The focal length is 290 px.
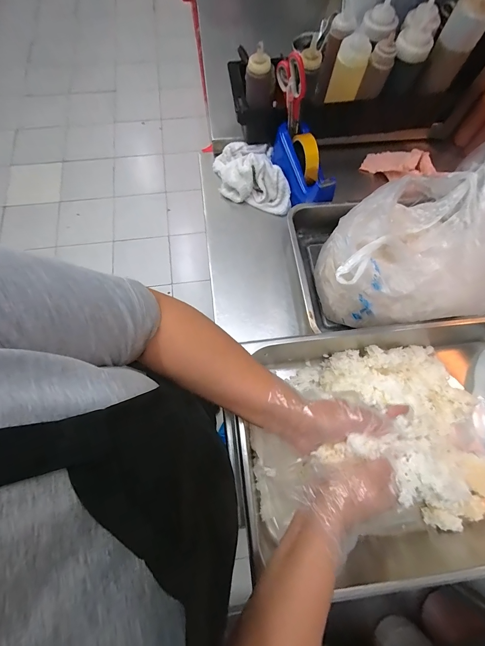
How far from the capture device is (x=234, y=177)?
62.7 cm

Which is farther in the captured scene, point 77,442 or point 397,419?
point 397,419

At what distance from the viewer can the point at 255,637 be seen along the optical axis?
0.795 ft

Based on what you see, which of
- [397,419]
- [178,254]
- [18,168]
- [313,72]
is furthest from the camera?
[18,168]

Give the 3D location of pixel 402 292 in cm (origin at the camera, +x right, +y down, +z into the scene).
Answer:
(22.6, -4.3, 40.3)

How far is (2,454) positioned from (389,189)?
493 millimetres

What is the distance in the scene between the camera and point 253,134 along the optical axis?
655 millimetres

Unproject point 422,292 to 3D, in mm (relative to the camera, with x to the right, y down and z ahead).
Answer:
(271, -46, 432)

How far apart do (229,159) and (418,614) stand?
140.3cm

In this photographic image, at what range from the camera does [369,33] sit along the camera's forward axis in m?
0.548

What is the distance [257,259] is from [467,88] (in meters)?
0.599

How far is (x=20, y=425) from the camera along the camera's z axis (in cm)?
13.5

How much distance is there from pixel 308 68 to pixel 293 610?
31.60 inches

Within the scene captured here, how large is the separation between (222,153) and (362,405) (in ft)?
2.083

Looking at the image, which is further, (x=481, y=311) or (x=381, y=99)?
(x=381, y=99)

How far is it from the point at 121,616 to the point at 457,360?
62.2 cm

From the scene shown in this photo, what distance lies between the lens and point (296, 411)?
1.002 ft

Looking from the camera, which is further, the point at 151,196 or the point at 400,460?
the point at 151,196

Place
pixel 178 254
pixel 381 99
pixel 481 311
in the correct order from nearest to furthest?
pixel 481 311 < pixel 381 99 < pixel 178 254

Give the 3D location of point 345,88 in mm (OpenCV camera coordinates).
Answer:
(213, -489, 595)

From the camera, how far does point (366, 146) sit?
729 mm

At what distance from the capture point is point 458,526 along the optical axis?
0.413m

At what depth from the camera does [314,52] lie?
534 millimetres
